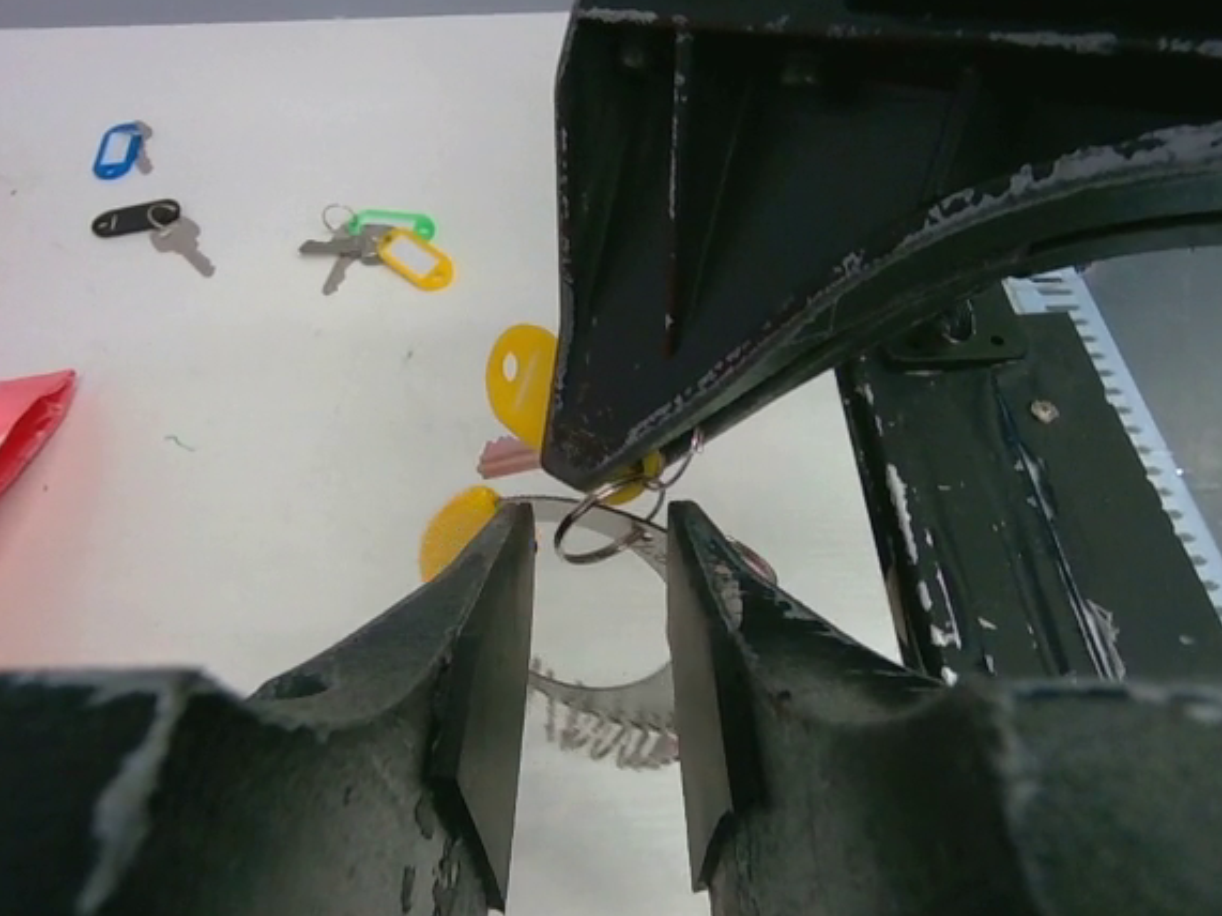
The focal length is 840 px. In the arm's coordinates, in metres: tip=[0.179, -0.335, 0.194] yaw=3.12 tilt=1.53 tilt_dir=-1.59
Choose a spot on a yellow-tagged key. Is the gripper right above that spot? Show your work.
Yellow-tagged key: at (405, 251)
Spot straight below the gripper: (597, 517)
Error right in the image ≈ -0.114 m
Error up in the image ≈ 0.265 m
Image right, in the arm's axes = (cos(yaw), sin(yaw)) = (cos(3.12), sin(3.12)) = (-1.000, 0.022)
Image up, in the arm's axes = (-sin(yaw), cos(yaw)) = (-0.022, -1.000)
Move = error right · image right + error up · image up = -0.114 · (-1.000, 0.022) + 0.265 · (-0.022, -1.000) = (0.108, -0.268) m
New position = tip + move = (0.179, -0.335) + (0.108, -0.268) = (0.287, -0.603) m
Distance to move = √(0.108² + (-0.268)²) = 0.289 m
Lined up (within 0.02 m)? 0.289 ≥ 0.02, so no
